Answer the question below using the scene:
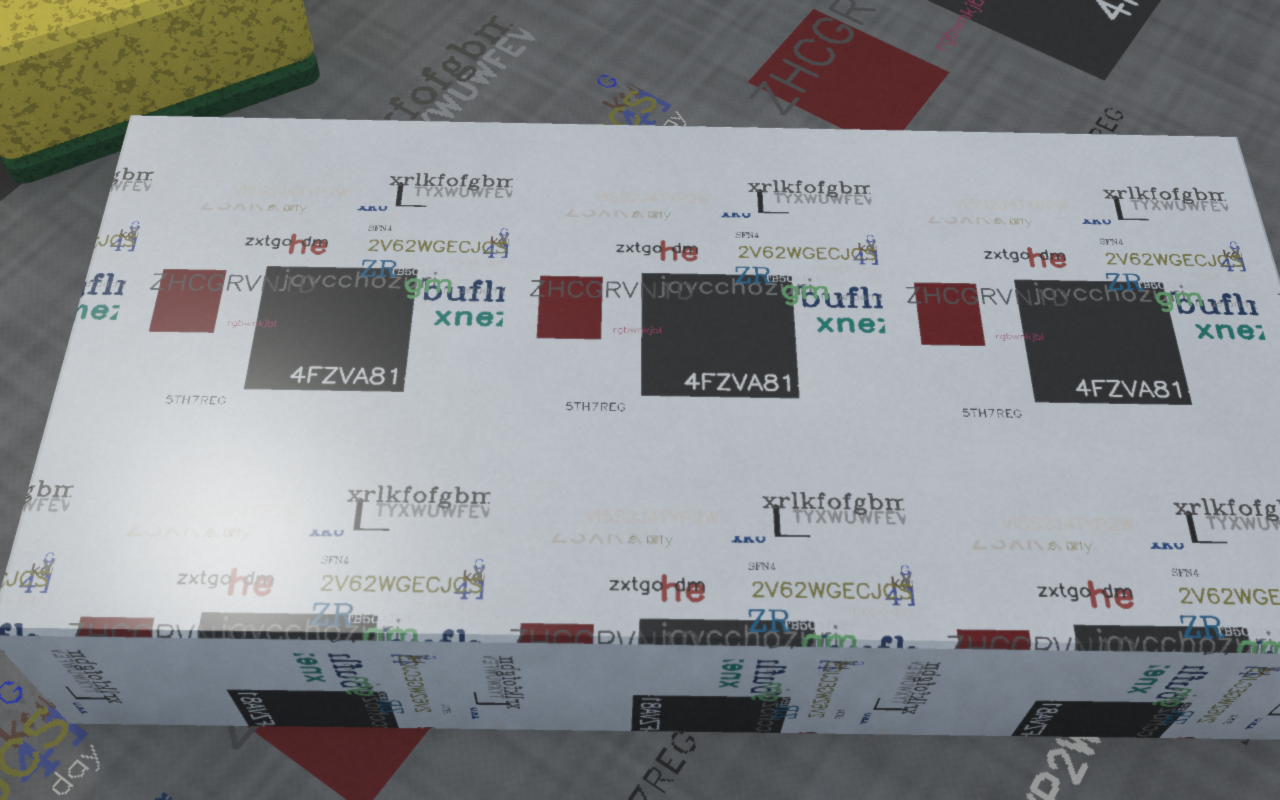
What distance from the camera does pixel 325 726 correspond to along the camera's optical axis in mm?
215

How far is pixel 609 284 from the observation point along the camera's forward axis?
21.8cm

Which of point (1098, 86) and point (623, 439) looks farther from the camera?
point (1098, 86)

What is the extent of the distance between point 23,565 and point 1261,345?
0.182 meters

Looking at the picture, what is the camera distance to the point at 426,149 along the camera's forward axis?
0.763ft

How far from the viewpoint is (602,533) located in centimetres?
19.5

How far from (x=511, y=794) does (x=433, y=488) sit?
0.049m

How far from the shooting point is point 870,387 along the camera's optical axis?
0.686 feet

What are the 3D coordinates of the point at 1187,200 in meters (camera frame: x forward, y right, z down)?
(0.230, 0.089, -0.033)

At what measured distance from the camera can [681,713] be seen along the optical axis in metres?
0.209

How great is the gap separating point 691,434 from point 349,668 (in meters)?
0.058

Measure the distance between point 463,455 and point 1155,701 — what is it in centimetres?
10.6

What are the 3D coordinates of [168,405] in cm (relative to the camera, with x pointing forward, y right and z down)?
(20.5, -6.8, 0.1)

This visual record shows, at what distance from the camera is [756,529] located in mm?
196

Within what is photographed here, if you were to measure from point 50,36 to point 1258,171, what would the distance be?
0.231m

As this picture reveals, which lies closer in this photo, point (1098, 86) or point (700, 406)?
point (700, 406)

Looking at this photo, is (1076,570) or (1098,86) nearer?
(1076,570)

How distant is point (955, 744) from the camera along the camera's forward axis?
21.6 centimetres

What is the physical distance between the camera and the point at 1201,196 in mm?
231

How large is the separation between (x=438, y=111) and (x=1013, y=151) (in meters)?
0.116

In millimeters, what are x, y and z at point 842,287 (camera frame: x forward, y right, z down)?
(219, 31, -17)
